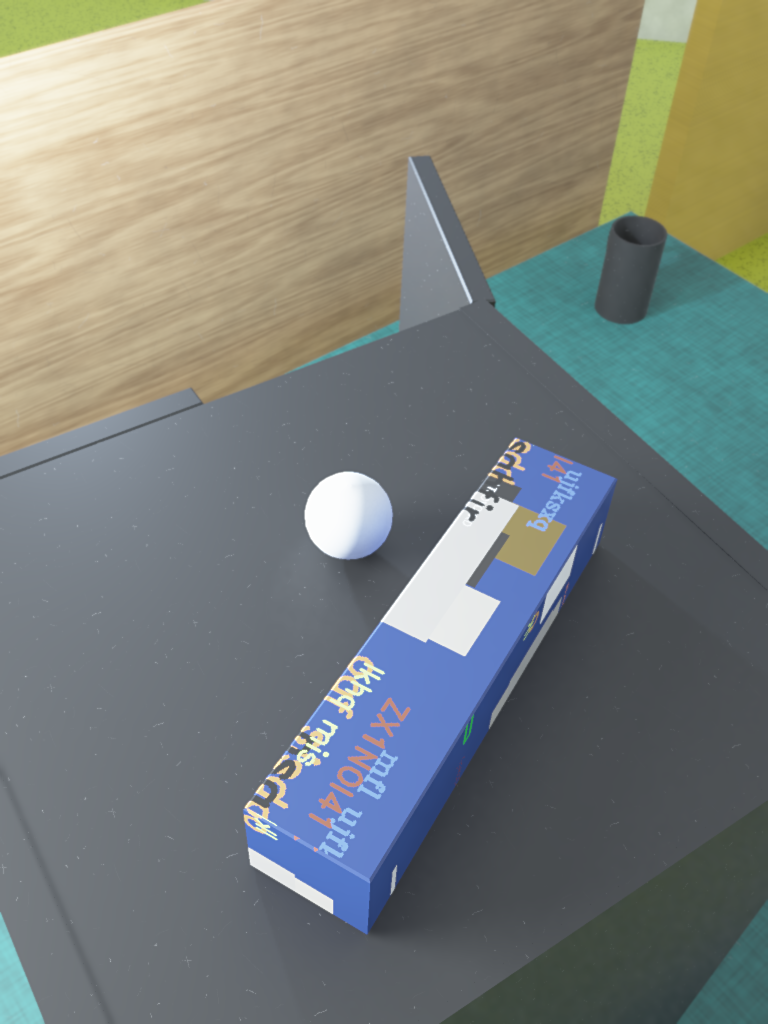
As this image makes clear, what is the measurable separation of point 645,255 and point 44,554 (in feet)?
3.297

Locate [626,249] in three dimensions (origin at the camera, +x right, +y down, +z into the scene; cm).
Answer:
(29.0, -31.4, 127.6)

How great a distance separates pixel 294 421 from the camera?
499mm

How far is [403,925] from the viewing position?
34.1cm

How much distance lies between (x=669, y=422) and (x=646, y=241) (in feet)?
0.833

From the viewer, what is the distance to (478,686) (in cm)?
35.6

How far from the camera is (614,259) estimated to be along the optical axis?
129.7cm

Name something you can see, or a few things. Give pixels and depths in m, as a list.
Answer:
- mug [630,269]: 1.292 m
- box [426,687]: 0.355 m

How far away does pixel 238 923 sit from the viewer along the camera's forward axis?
340mm

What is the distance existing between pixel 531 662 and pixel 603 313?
1.017 m

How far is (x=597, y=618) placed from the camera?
427 mm

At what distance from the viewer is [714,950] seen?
557mm

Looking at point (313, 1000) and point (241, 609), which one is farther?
point (241, 609)

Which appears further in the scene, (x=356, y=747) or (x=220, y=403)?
(x=220, y=403)

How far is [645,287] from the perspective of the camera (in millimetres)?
1315

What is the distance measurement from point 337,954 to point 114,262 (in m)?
0.887

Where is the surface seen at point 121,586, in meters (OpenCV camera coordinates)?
(-0.106, 0.030, 0.430)

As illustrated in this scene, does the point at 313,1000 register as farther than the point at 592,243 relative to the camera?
No
